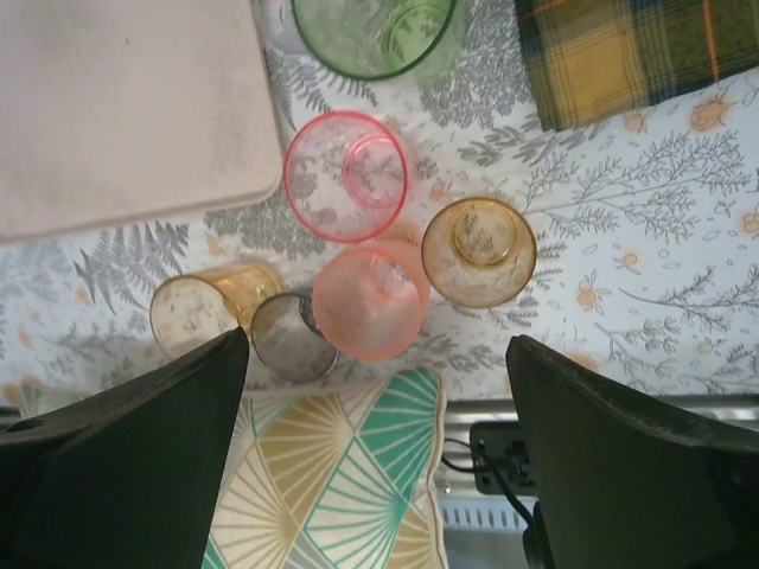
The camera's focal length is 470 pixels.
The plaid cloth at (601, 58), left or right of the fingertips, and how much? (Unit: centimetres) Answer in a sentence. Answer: The left-right offset of the plaid cloth at (601, 58) with respect to the end effector is 14.2 cm right.
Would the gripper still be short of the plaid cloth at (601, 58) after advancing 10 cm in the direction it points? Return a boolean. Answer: True
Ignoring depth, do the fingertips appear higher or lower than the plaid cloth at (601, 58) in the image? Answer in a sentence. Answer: In the image, the fingertips appear lower than the plaid cloth at (601, 58).
